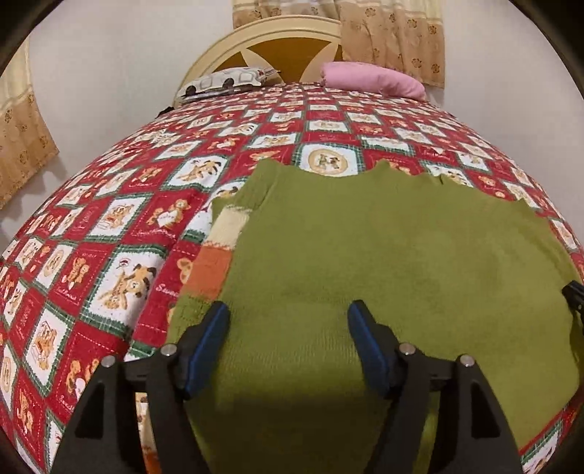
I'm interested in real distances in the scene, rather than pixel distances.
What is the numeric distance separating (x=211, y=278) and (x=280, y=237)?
0.05 metres

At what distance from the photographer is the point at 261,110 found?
527 mm

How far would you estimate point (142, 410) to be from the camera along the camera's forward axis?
80mm

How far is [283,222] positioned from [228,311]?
0.236 ft

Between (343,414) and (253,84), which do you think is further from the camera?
(253,84)

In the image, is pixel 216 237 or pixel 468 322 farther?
pixel 216 237

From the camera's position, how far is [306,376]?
0.280 feet

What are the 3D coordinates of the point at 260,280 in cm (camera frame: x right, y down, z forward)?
(-1.4, 1.7, 12.1)

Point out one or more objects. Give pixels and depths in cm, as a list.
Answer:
- green sweater (383, 263): 12.6 cm

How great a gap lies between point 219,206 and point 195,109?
85.7 cm

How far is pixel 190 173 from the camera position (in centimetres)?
26.5

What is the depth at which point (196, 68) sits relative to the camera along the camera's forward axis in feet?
3.58

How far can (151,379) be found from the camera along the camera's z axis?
52mm

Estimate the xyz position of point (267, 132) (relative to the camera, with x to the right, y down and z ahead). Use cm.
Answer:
(-3.2, -20.4, 35.7)

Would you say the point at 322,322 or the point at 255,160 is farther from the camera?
the point at 255,160

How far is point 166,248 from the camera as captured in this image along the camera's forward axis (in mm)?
177

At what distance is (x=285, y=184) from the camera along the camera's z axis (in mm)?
186

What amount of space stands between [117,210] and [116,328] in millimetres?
177
